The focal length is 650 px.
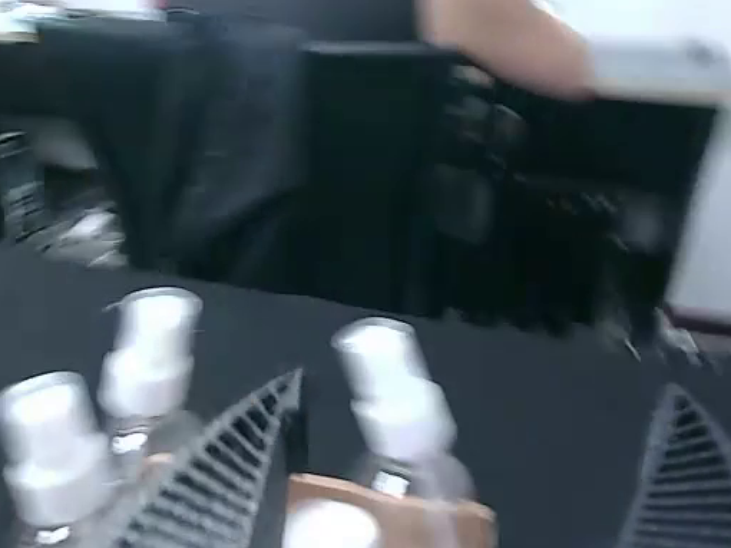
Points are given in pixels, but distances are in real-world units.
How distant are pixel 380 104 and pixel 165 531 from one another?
0.583m

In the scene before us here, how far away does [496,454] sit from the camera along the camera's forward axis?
335 mm

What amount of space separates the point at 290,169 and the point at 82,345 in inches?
11.24

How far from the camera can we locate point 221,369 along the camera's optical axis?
0.398 metres

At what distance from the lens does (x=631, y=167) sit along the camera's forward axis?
136.5cm

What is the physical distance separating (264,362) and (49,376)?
0.128 m

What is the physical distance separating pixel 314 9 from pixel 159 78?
6.51 inches

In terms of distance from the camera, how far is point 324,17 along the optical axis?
25.69 inches

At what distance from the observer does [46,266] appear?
1.675ft

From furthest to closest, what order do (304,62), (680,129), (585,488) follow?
(680,129) > (304,62) > (585,488)

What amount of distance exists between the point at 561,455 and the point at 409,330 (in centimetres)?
13.0

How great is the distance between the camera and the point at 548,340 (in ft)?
1.362

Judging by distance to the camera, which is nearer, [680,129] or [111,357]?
[111,357]

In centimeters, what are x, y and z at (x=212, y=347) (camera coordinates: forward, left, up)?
(41.6, 9.7, -4.7)

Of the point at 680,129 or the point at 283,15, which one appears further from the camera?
the point at 680,129

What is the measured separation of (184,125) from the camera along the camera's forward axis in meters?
0.638

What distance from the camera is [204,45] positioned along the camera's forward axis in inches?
23.95

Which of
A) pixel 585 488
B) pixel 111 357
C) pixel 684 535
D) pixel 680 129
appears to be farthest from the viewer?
pixel 680 129

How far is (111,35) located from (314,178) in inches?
8.92

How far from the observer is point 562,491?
1.031 feet

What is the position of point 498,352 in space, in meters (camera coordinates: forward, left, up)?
(0.407, -0.083, -0.049)

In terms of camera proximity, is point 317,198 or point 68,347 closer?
point 68,347

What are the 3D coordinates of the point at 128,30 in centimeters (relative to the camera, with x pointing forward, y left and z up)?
(60.8, 21.8, 22.3)
